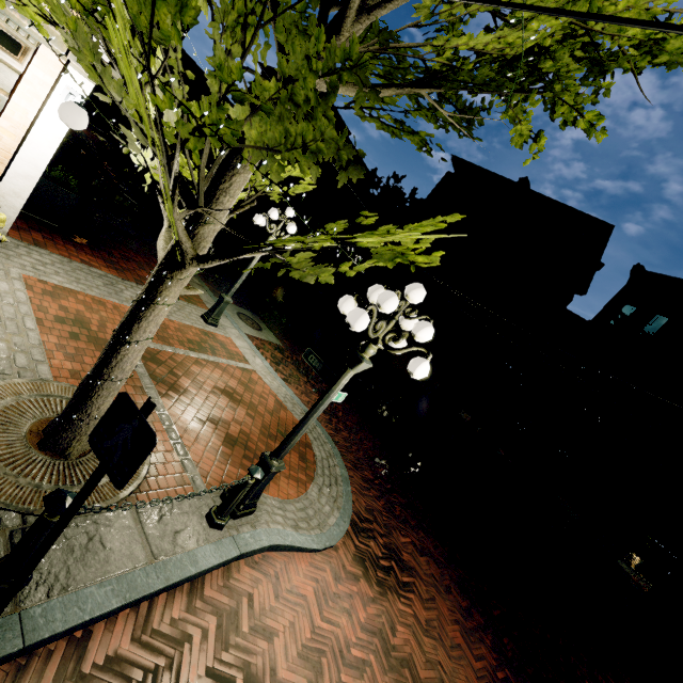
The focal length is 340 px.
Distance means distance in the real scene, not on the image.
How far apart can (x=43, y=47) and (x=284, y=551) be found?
708 centimetres

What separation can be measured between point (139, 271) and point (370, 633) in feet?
29.7

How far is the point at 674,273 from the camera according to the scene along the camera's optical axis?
226 ft

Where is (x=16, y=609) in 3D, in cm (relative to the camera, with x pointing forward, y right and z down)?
(239, -227, 188)

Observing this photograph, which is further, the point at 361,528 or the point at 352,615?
the point at 361,528

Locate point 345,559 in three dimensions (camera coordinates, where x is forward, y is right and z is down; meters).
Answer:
(5.34, 0.06, 3.41)

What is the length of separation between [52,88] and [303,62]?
4.50 metres

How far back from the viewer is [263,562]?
4.25m

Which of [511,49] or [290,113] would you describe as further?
[511,49]

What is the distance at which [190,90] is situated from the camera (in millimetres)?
33375

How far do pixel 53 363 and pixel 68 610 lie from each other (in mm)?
3077

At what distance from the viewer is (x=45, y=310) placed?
17.0 ft

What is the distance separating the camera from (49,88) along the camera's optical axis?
14.5 feet

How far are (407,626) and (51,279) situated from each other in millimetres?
8038

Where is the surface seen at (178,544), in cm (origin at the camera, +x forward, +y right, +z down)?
(356, -170, 212)

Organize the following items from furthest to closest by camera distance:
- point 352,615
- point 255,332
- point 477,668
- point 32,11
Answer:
point 255,332, point 477,668, point 352,615, point 32,11

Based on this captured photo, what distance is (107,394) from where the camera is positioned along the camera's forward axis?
3.42 metres

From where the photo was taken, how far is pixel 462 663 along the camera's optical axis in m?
5.23

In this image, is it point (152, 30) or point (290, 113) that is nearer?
point (152, 30)

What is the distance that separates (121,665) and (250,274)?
18568 mm

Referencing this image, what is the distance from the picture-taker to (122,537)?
10.6ft

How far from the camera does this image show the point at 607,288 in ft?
250

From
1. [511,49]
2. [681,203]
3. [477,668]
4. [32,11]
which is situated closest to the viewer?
[32,11]
